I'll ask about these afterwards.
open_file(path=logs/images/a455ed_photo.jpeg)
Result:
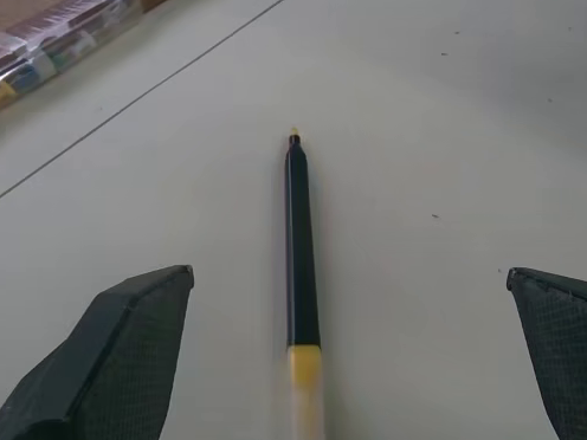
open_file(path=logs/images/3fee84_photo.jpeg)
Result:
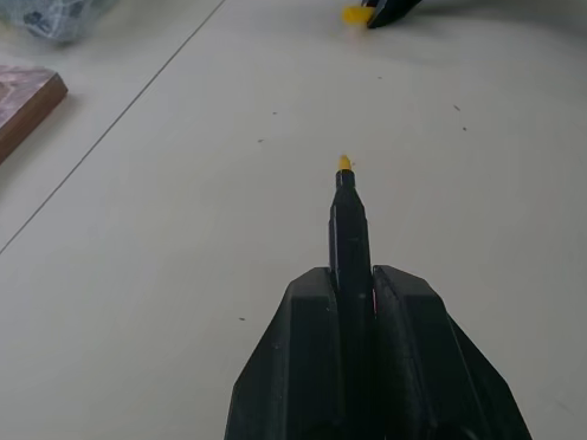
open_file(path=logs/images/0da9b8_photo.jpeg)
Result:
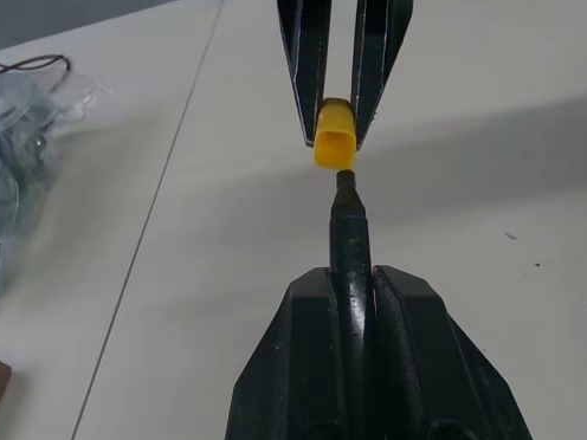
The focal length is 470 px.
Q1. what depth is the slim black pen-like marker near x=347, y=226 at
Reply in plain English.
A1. The range from the camera to the slim black pen-like marker near x=347, y=226 is 4.1 inches.

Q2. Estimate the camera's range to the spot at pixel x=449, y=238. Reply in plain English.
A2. The camera's distance to the spot at pixel x=449, y=238 comes out to 9.2 inches.

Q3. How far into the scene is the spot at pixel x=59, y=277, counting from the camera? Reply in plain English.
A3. The spot at pixel x=59, y=277 lies at roughly 11.8 inches from the camera.

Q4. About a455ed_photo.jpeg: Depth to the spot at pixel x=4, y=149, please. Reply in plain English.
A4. From the lens, the spot at pixel x=4, y=149 is about 8.0 inches away.

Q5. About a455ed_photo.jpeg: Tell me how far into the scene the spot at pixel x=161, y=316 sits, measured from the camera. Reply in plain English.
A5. The spot at pixel x=161, y=316 appears at a camera distance of 3.3 inches.

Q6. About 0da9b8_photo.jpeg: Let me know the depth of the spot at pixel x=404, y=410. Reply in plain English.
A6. The camera's distance to the spot at pixel x=404, y=410 comes out to 2.4 inches.

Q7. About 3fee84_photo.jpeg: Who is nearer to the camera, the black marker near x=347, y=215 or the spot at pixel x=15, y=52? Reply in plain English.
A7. Of the black marker near x=347, y=215 and the spot at pixel x=15, y=52, the shallower in depth is the black marker near x=347, y=215.

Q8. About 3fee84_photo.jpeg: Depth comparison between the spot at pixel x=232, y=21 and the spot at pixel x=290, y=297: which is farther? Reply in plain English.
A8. Given the spot at pixel x=232, y=21 and the spot at pixel x=290, y=297, the farther one from the lens is the spot at pixel x=232, y=21.

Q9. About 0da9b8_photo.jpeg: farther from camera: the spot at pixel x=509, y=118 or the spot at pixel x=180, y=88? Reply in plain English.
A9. When the spot at pixel x=509, y=118 and the spot at pixel x=180, y=88 are compared by camera distance, the farther is the spot at pixel x=180, y=88.

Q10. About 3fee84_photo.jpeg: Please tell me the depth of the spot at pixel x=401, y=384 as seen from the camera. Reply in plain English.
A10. The range from the camera to the spot at pixel x=401, y=384 is 2.5 inches.

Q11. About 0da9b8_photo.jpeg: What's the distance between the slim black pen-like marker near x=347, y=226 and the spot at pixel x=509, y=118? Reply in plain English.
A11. The segment joining the slim black pen-like marker near x=347, y=226 and the spot at pixel x=509, y=118 has a length of 8.7 inches.

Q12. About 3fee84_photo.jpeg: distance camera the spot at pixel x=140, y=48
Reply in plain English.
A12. The scene depth at the spot at pixel x=140, y=48 is 15.0 inches.

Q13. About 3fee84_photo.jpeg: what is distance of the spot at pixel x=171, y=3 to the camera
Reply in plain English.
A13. The spot at pixel x=171, y=3 lies at roughly 16.8 inches from the camera.

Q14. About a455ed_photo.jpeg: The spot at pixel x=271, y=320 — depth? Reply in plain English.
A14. From the lens, the spot at pixel x=271, y=320 is about 6.1 inches away.

